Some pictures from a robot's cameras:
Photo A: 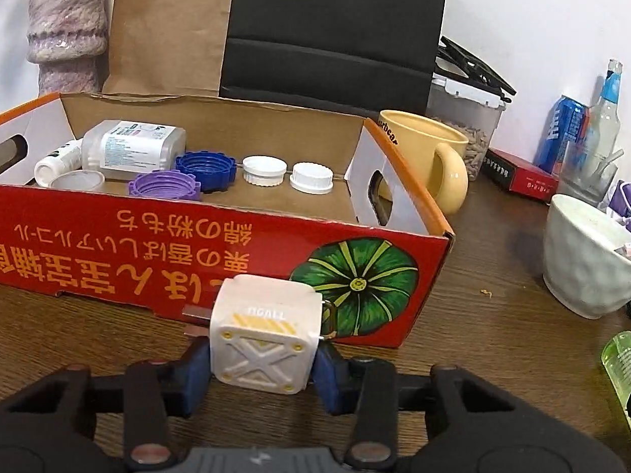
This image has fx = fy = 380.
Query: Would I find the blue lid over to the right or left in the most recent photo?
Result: left
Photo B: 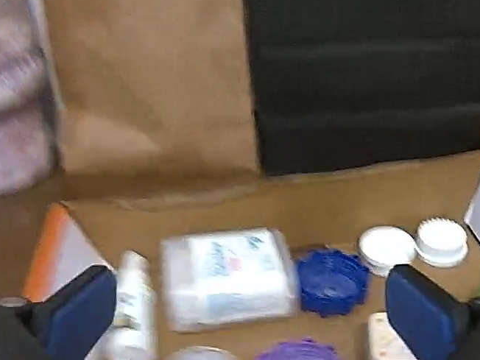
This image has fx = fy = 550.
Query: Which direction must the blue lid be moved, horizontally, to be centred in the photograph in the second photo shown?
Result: left
